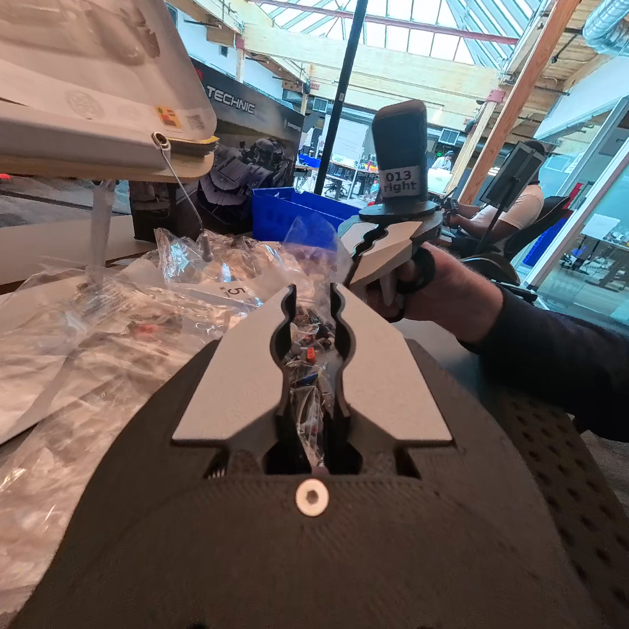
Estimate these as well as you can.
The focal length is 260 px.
Of the point at column 405, row 431 and the point at column 482, row 176, which lies nearer to the camera? Tell me briefly. The point at column 405, row 431, I think.
Could you estimate how far the point at column 570, row 85 is from the camera (m)? Tell me briefly. Roughly 4.39 m.
Checking: how far is the point at column 405, row 431 from the point at column 134, row 14 (m)? Tell me briefly. 0.35 m or so.
What distance is there between the point at column 482, row 176 and the point at column 404, row 425 (m)? Answer in a sentence. I get 4.24 m.
Guess how far the point at column 396, row 439 is from the lens. Measure in m. Tell me briefly. Depth: 0.06 m.
Checking: how far is the point at column 404, row 425 from my camera right now (m)? Tell me briefly. Depth: 0.07 m.
